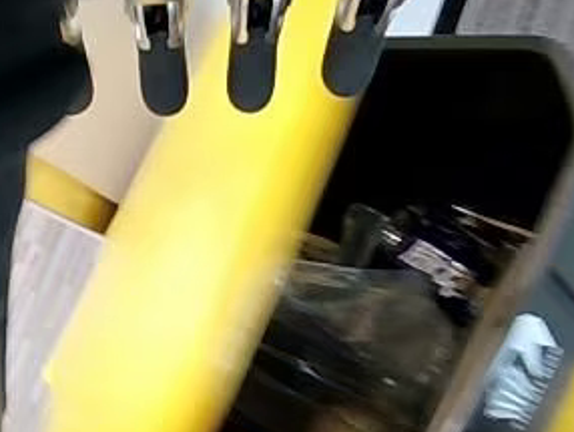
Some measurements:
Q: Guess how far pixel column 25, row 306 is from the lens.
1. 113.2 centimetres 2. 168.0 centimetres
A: 1. 113.2 centimetres
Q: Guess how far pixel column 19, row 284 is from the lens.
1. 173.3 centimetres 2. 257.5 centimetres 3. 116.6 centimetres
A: 3. 116.6 centimetres
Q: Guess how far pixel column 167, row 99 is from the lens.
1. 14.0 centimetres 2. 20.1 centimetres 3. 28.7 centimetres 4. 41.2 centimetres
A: 2. 20.1 centimetres
